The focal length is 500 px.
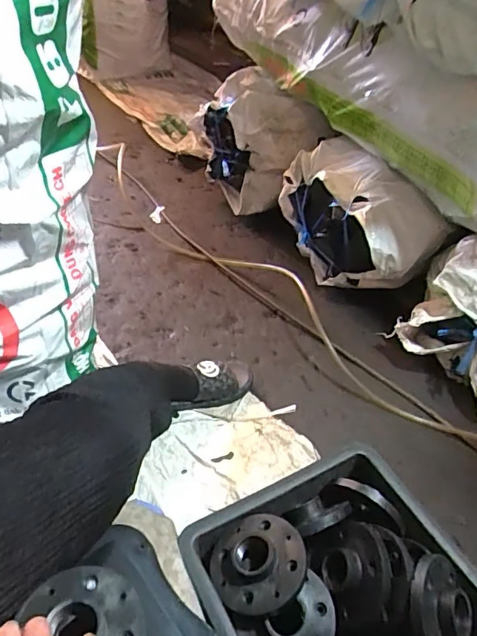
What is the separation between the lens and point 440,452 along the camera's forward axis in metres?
0.924

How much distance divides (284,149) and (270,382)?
63.9 cm

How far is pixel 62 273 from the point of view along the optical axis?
2.143 feet

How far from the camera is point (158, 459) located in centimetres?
84.2

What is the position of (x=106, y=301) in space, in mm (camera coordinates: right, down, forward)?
(-302, -38, 1138)

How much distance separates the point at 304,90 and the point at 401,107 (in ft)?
1.061

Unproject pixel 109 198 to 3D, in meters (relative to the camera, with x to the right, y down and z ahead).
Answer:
(-0.374, -0.348, 1.451)

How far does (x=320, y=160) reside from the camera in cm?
121.7

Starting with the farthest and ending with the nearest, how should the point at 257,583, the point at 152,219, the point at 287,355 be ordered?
1. the point at 152,219
2. the point at 287,355
3. the point at 257,583

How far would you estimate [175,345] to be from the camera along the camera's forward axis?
1046 mm

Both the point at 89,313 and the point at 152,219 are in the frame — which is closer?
the point at 89,313

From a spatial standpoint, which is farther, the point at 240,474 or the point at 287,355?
the point at 287,355

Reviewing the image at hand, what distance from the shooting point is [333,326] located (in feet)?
3.870

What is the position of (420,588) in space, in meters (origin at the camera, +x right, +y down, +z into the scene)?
(0.167, 0.248, 0.457)

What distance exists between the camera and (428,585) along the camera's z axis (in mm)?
463

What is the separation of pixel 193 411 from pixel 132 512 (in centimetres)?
41.5

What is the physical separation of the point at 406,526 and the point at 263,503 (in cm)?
15.8

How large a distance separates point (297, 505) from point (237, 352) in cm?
52.5

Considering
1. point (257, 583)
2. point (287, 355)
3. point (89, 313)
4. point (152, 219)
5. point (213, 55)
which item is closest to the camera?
point (257, 583)

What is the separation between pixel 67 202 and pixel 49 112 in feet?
0.377

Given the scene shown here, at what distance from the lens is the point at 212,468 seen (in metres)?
0.836

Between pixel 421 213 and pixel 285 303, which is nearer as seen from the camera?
pixel 421 213

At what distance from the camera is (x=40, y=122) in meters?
0.525
